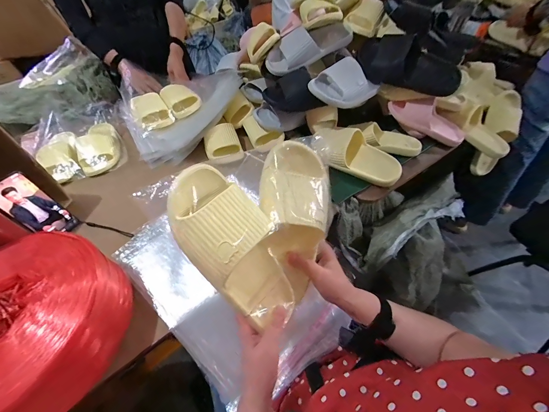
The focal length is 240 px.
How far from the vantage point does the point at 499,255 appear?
1.328 meters

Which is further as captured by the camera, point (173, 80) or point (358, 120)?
point (173, 80)

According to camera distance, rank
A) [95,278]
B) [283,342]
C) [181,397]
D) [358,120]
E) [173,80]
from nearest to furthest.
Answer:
[95,278]
[283,342]
[181,397]
[358,120]
[173,80]

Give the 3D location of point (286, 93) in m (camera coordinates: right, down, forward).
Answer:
(0.035, -0.335, 0.726)

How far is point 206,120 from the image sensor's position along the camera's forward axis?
2.485ft

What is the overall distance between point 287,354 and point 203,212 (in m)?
0.353

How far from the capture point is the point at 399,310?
41.6cm

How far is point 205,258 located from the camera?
0.286 m

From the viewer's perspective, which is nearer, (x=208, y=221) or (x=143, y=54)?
(x=208, y=221)

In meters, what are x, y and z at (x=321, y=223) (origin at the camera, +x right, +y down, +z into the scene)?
(0.068, 0.025, 0.354)

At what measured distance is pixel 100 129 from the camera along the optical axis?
0.846 metres

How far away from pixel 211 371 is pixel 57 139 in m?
0.823

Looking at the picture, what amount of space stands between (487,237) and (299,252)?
1.554 m

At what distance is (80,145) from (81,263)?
0.515m

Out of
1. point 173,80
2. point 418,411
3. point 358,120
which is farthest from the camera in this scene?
point 173,80

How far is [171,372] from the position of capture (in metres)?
0.563

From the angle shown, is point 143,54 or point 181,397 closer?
point 181,397

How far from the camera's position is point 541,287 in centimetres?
116.4

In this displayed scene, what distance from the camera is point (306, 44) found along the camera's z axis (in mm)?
649

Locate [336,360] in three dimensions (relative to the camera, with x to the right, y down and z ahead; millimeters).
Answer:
(112, 281, 443)

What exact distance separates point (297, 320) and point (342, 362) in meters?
0.112

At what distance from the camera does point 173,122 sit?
2.540ft

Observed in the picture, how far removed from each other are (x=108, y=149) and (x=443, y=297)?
1540 mm
